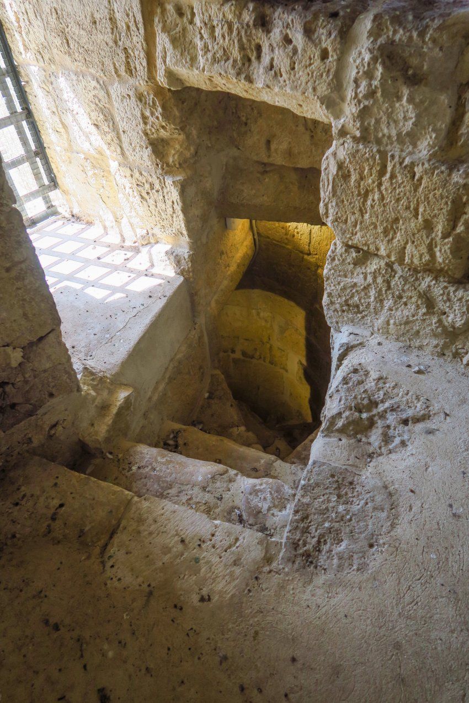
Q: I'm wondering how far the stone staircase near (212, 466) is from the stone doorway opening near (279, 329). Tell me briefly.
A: 1.89 m or so.
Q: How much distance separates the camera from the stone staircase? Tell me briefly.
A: Approximately 2.32 m.
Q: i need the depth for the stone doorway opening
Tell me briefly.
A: Somewhere near 4.08 m.
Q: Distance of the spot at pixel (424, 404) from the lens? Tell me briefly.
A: It's about 1.93 m away.
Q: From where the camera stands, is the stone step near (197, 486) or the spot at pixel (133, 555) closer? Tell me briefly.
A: The spot at pixel (133, 555) is nearer.
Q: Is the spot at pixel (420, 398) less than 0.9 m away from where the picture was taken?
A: No.
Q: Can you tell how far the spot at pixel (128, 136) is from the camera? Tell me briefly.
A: 2.61 m.
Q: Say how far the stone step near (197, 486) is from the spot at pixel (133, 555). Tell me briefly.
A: 0.45 m
